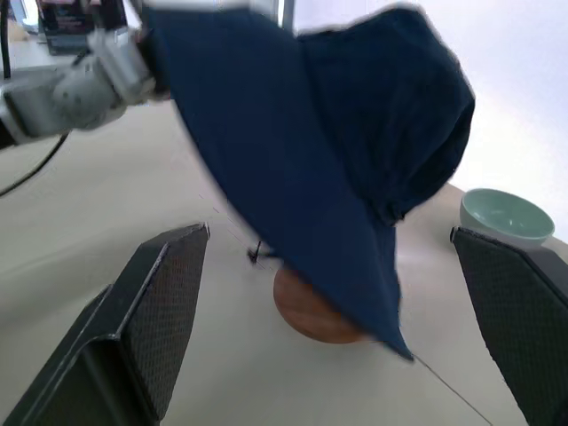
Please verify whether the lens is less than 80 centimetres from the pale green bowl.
yes
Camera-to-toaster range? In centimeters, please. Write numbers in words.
can't see any toaster
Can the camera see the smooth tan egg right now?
no
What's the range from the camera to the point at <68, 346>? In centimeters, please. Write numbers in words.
six centimetres
